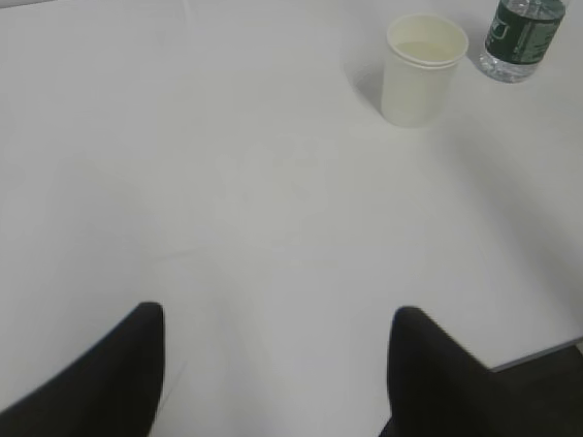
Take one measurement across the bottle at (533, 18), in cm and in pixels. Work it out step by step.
Real size ≈ 6.0 cm
Endpoints: (497, 5), (558, 28)
Size in pixels = √((558 - 497)² + (28 - 5)²) = 65 px
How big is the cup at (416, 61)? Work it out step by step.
Real size ≈ 10.5 cm
Endpoints: (390, 121), (438, 15)
Size in pixels = √((438 - 390)² + (121 - 15)²) = 116 px
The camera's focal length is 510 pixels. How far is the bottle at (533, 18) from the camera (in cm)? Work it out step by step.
Distance = focal length × real size / size in pixels = 510 × 6.0 / 65 = 47.1 cm
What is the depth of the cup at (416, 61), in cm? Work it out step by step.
Distance = focal length × real size / size in pixels = 510 × 10.5 / 116 = 46.2 cm
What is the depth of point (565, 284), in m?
0.381
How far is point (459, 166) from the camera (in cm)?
45.6
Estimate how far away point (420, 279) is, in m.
0.383
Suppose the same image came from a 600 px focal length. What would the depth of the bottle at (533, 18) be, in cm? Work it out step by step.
Distance = focal length × real size / size in pixels = 600 × 6.0 / 65 = 55.4 cm
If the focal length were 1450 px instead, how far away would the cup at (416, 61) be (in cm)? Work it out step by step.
Distance = focal length × real size / size in pixels = 1450 × 10.5 / 116 = 131.2 cm
